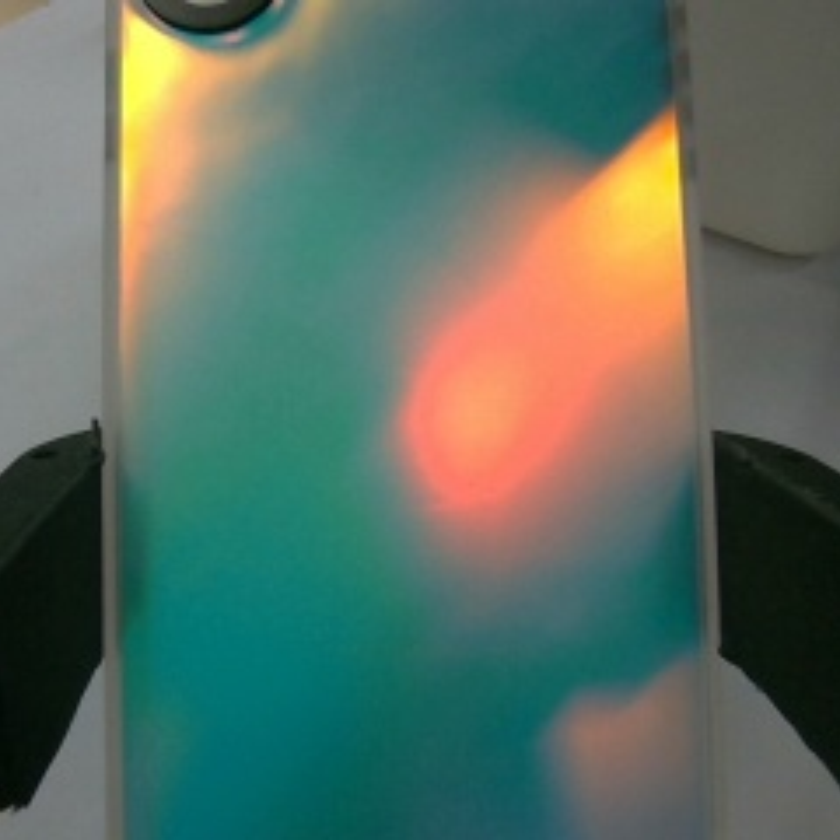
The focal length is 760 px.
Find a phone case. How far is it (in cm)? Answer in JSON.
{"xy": [407, 624], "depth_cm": 8.5}
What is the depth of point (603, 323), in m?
0.086
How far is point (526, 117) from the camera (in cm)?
8.6
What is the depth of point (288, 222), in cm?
8.5
